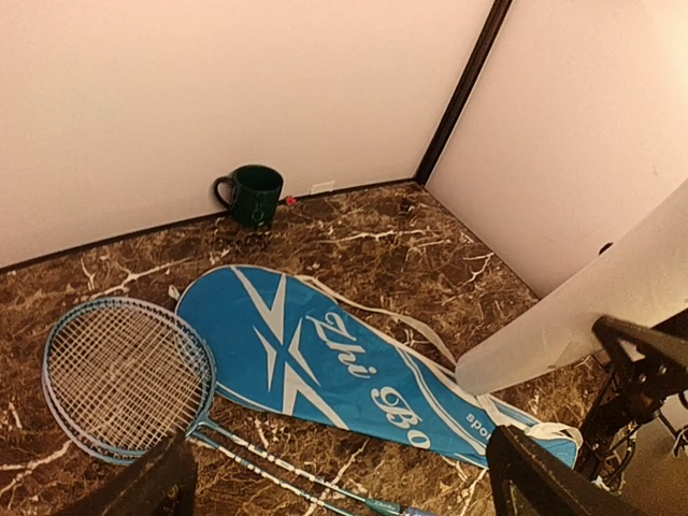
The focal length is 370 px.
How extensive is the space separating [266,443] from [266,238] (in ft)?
1.20

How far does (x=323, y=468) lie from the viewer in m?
0.40

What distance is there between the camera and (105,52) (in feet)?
1.21

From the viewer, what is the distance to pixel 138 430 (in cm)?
35.9

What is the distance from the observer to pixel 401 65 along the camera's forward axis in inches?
27.67

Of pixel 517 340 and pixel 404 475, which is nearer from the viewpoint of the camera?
pixel 517 340

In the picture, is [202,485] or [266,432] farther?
[266,432]

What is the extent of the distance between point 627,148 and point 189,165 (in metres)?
0.87

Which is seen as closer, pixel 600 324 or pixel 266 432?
pixel 600 324

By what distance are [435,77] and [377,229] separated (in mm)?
401

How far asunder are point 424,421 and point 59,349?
0.50m

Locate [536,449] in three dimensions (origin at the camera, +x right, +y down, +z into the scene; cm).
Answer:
(5.0, 4.7, 7.3)

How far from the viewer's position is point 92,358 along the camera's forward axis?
15.54 inches

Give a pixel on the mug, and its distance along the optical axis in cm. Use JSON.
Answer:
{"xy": [254, 194], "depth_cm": 61.0}

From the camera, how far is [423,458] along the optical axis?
0.44 metres

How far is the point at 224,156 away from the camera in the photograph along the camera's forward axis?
61.5 cm

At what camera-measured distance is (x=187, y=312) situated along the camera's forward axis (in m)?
0.49

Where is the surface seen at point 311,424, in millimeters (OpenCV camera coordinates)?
(-30, 208, 438)
